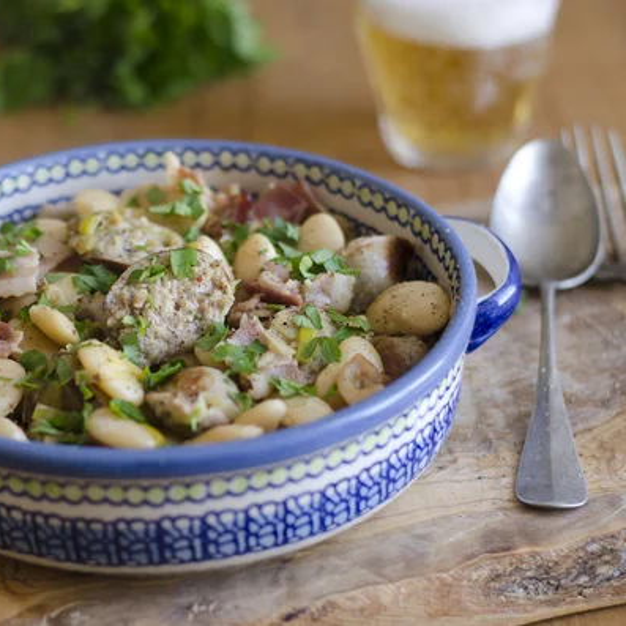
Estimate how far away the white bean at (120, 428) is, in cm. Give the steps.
Edge pixels: (87, 416), (159, 446)
Real span across the view ≈ 2.2 cm
Span in the image = √((159 - 87)² + (446 - 416)²) = 78 px
Focal length ≈ 1690 px
Distance from the camera = focal length × real span / span in the image = 1690 × 2.2 / 78 = 47.7 cm
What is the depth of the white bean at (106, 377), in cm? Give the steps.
Edge pixels: (79, 344), (143, 400)
Real span across the view ≈ 2.5 cm
Span in the image = √((143 - 79)² + (400 - 344)²) = 85 px
Distance from the camera = focal length × real span / span in the image = 1690 × 2.5 / 85 = 49.7 cm
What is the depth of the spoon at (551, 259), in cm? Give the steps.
Edge pixels: (539, 138), (574, 508)
Real span across the view ≈ 14.1 cm
Span in the image = √((574 - 539)² + (508 - 138)²) = 372 px
Distance from the camera = focal length × real span / span in the image = 1690 × 14.1 / 372 = 64.1 cm
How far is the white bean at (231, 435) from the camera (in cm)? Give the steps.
Edge pixels: (189, 441), (264, 431)
Real span across the view ≈ 2.1 cm
Span in the image = √((264 - 189)² + (441 - 431)²) = 76 px
Distance from the camera = focal length × real span / span in the image = 1690 × 2.1 / 76 = 46.7 cm
